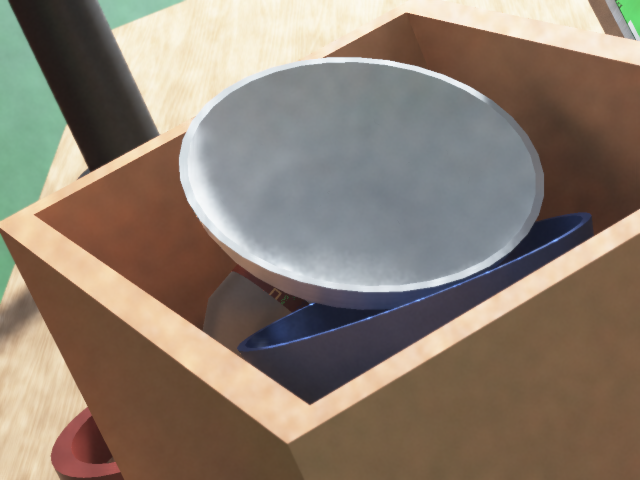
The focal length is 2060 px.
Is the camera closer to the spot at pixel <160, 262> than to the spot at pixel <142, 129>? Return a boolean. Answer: True
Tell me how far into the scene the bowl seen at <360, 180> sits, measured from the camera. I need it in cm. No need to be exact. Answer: 77 centimeters.
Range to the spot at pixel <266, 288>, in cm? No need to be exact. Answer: 77 centimeters.
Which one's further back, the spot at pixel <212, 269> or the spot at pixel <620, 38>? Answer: The spot at pixel <212, 269>.
